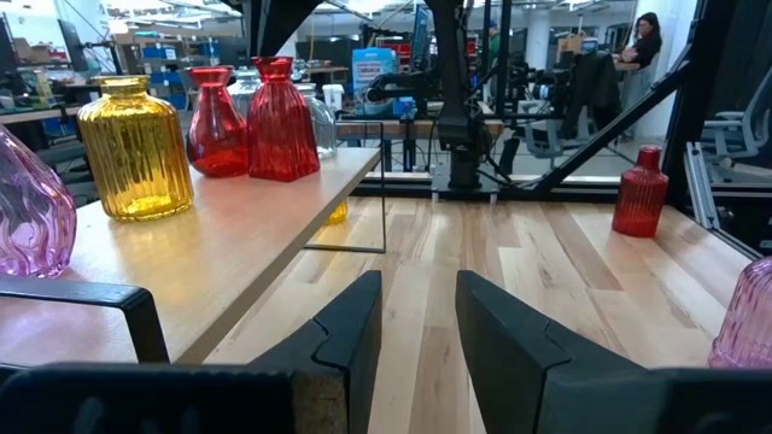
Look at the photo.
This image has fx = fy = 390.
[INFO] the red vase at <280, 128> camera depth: 0.357 m.
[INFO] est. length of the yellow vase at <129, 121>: 0.095 m.
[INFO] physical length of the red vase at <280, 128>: 0.112 m.
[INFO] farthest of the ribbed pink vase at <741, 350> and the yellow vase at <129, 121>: The ribbed pink vase.
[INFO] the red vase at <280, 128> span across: 0.057 m.
